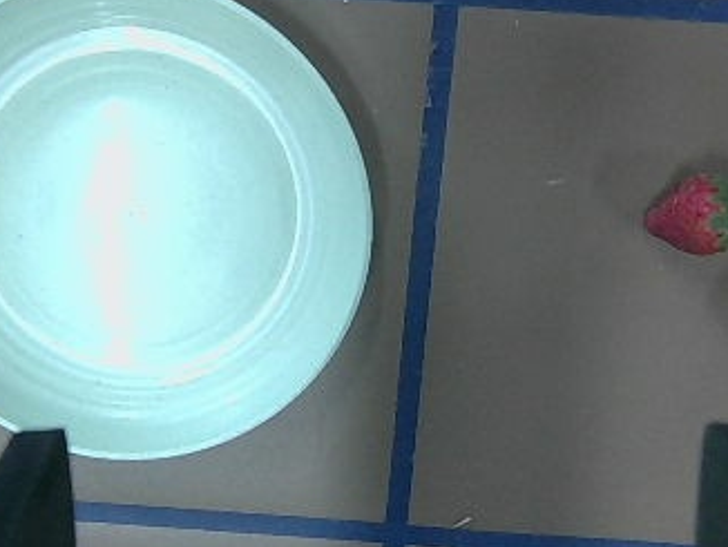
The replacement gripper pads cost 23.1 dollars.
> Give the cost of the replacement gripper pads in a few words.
23.1 dollars
> How far does the camera sit from the surface at [79, 50], in mm? Answer in JSON.
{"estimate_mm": 402}
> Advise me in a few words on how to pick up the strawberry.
Grip it gently to avoid bruising.
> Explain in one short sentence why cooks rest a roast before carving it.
Resting helps the meat hold on to its juices when it is cut.
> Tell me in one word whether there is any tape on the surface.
Yes
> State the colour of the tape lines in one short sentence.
The tape lines are blue.
> How far into the scene is the surface at [666, 56], counting from the camera, in mm? Answer in JSON.
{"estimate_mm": 419}
> How far is the surface at [88, 474] from where the picture was taken, in mm? Answer in JSON.
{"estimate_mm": 465}
> How far away from the viewer does the plate near [121, 210] sit, in mm? Answer in JSON.
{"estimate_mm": 425}
